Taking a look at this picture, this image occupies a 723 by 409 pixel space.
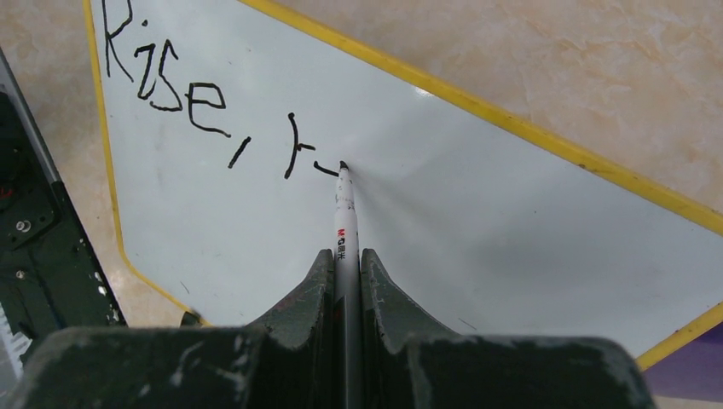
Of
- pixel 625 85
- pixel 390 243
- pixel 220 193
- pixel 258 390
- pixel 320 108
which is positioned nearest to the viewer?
pixel 258 390

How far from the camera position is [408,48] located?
0.38 metres

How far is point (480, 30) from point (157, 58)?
30.5 centimetres

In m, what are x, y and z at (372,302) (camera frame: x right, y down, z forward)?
(0.002, 0.024, 0.091)

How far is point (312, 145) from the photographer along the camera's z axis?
0.607 feet

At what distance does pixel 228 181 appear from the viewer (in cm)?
22.9

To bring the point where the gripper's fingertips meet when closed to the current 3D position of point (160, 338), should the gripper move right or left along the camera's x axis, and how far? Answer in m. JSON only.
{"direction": "left", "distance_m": 0.016}

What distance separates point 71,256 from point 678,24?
0.66 meters

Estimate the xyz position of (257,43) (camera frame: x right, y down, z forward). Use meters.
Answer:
(-0.048, -0.075, 0.169)

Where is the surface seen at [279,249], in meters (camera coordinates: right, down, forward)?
(-0.053, 0.027, 0.237)

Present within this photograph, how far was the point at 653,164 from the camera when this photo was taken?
0.33m

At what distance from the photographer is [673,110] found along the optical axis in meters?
0.33

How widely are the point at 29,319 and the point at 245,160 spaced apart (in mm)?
377

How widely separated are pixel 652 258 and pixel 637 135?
0.25 m

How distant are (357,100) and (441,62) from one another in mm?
248

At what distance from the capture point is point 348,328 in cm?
9.5

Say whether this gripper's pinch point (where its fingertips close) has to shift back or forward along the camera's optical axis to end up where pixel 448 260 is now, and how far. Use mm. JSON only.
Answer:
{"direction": "forward", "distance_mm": 37}

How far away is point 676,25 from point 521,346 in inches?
17.97

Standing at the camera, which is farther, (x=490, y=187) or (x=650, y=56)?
(x=650, y=56)

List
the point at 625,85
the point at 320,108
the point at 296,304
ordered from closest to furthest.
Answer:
the point at 296,304, the point at 320,108, the point at 625,85

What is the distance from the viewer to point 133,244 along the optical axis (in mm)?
338

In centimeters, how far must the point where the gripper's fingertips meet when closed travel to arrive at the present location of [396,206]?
4.5

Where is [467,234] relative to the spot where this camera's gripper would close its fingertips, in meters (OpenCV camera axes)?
(0.054, -0.007, 0.024)

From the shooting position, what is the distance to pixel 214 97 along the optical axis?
199mm

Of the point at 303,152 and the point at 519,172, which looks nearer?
the point at 519,172

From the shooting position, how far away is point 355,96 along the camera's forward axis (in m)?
0.16

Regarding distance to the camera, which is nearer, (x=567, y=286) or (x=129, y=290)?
(x=567, y=286)
